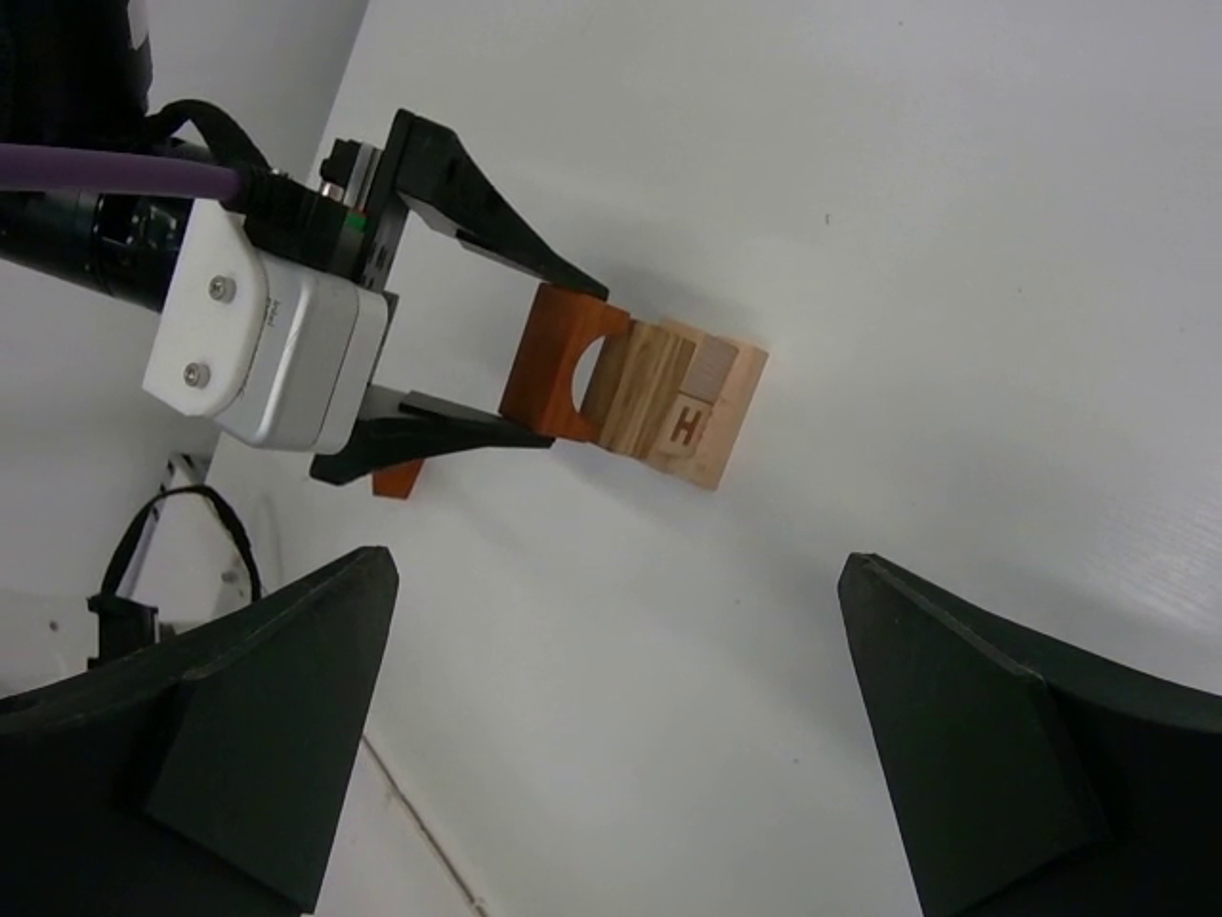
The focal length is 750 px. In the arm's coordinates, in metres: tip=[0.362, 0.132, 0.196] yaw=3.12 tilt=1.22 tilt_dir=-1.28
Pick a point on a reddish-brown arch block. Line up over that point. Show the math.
Reddish-brown arch block: at (566, 323)
Going straight down, the gripper lands at: (941, 614)
Error right in the picture ≈ -0.100 m
Error up in the picture ≈ 0.116 m
Picture right, in the arm's axes = (cos(yaw), sin(yaw)) = (cos(3.12), sin(3.12)) = (-1.000, 0.022)
Picture up, in the arm's axes = (-sin(yaw), cos(yaw)) = (-0.022, -1.000)
Move = error right × picture right + error up × picture up = -0.100 × (-1.000, 0.022) + 0.116 × (-0.022, -1.000) = (0.097, -0.118) m
New position = tip + move = (0.362, 0.132) + (0.097, -0.118) = (0.459, 0.014) m
Distance to move = √(0.097² + (-0.118)²) = 0.153 m
Lined up to begin with (within 0.02 m)? 0.153 ≥ 0.02, so no
